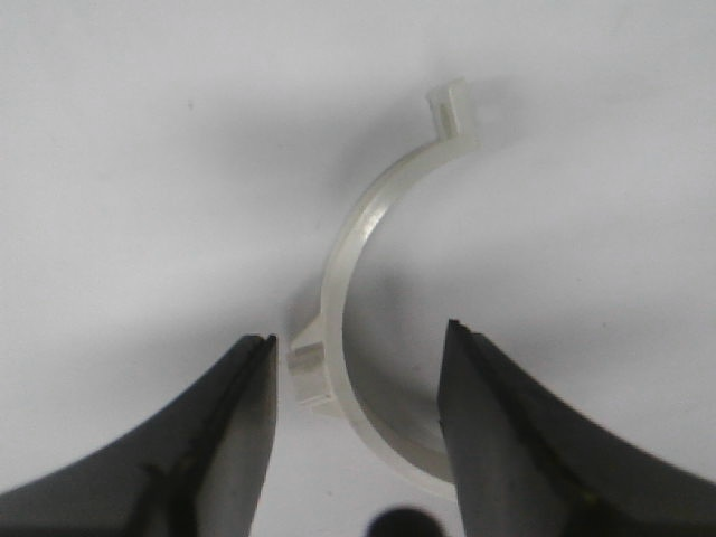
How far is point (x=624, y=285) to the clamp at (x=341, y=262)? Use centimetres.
It comes to 9.2 centimetres.
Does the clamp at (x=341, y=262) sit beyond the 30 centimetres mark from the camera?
No
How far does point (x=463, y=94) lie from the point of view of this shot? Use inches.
It's about 6.4 inches away.
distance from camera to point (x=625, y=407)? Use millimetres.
Somewhere near 183 millimetres.
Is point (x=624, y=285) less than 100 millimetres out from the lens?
No
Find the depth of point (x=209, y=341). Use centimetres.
Looks like 16.8 centimetres.
